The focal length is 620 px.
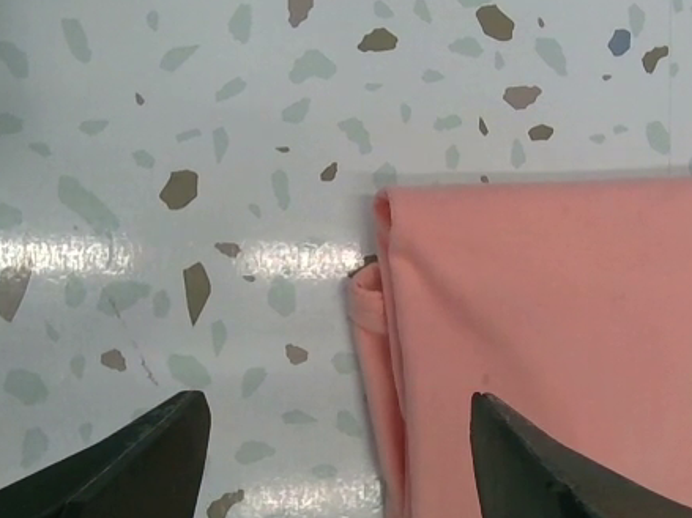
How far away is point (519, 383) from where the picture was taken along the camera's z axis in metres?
0.27

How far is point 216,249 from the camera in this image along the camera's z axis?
0.906 feet

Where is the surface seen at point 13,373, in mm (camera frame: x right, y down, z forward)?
(-138, 48, 257)

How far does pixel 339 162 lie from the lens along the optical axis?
0.29 m

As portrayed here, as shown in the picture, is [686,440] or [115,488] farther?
[686,440]

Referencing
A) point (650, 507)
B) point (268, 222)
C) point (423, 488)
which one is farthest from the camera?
point (268, 222)

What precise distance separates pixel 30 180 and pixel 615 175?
0.28 metres

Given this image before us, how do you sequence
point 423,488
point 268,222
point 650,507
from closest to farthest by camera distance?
point 650,507 < point 423,488 < point 268,222

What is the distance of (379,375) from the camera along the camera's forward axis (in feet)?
0.91

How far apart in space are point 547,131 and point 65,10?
228 mm

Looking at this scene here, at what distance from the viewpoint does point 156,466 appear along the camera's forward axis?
0.11 meters

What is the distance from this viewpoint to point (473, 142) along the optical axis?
0.30 meters

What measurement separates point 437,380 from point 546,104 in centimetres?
15.3

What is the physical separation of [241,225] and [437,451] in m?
0.13

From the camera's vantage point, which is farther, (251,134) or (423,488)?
(251,134)

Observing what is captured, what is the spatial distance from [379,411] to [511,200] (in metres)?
0.11

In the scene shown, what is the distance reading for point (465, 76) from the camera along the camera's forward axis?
0.30 m

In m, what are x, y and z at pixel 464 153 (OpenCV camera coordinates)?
(0.058, -0.051, 0.303)

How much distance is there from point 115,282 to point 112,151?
5.6 cm

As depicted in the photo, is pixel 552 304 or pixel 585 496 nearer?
pixel 585 496

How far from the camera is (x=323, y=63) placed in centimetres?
29.1

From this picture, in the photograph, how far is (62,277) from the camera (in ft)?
0.86

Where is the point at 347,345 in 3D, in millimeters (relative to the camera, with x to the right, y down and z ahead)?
(1, 41, 286)
